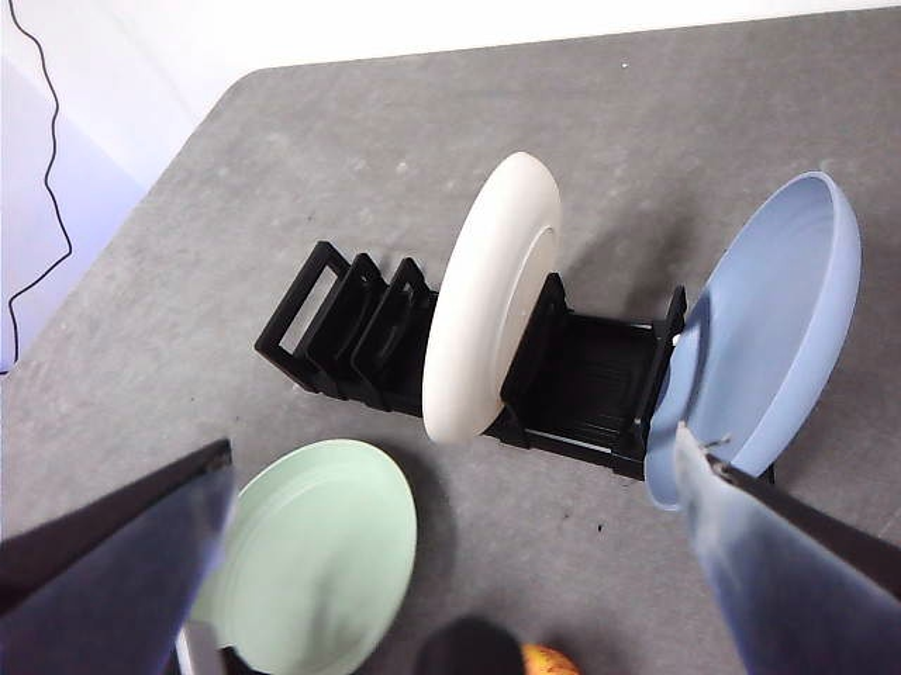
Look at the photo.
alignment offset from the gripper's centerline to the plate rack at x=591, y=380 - 10.0 centimetres to the right, 13.5 centimetres down
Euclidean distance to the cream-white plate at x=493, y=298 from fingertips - 21.5 centimetres
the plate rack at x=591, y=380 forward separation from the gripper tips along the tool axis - 32.4 centimetres
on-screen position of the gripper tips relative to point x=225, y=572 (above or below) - above
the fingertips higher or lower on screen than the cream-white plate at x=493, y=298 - lower
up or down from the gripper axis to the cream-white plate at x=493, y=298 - down
